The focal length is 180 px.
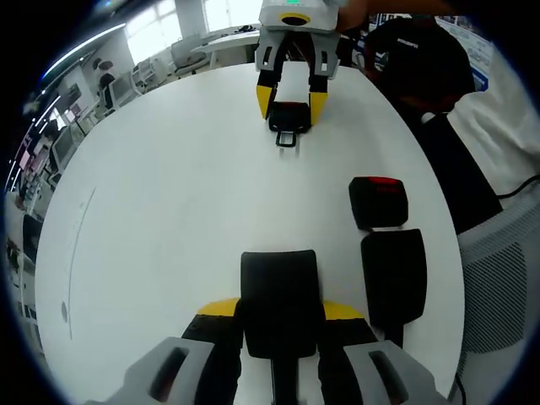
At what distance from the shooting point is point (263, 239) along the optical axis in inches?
5.85

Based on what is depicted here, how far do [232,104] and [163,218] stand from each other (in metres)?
0.21

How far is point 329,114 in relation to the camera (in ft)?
0.74

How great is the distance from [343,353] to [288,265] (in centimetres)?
6.1

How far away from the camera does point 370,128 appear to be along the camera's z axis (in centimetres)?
21.5

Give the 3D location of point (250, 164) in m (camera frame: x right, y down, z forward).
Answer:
(-0.029, -0.055, 0.185)

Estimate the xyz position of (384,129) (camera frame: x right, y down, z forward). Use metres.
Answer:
(0.164, -0.132, 0.216)

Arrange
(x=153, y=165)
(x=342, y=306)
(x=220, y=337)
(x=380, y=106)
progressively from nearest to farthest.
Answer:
(x=220, y=337) < (x=342, y=306) < (x=153, y=165) < (x=380, y=106)

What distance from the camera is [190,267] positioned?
0.14 meters

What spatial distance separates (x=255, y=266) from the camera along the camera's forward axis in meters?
0.10

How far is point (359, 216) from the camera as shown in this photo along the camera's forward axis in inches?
5.46

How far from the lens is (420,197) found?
0.538 feet

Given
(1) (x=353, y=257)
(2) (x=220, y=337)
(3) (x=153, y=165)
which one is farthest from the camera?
(3) (x=153, y=165)

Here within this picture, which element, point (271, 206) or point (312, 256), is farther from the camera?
point (271, 206)

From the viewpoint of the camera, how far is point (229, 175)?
179 mm

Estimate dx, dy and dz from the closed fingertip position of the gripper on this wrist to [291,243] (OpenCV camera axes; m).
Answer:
(0.008, -0.036, 0.031)

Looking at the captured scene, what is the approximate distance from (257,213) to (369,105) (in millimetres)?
285

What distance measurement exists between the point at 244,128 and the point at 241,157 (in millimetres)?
55

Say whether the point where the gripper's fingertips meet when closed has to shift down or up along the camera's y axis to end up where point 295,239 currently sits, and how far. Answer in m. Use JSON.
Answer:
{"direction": "up", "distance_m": 0.039}

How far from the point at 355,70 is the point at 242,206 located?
515 millimetres

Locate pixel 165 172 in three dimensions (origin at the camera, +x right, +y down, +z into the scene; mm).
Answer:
(-138, -53, 187)

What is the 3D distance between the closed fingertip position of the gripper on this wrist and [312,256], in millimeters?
39

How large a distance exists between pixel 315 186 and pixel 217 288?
12.8 centimetres

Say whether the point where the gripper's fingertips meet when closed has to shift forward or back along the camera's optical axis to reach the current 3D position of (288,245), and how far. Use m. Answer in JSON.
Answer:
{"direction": "forward", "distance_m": 0.030}

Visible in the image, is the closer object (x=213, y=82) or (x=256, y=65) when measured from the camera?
(x=256, y=65)

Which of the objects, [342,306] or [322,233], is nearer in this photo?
[342,306]

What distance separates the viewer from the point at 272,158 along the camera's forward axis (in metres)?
0.19
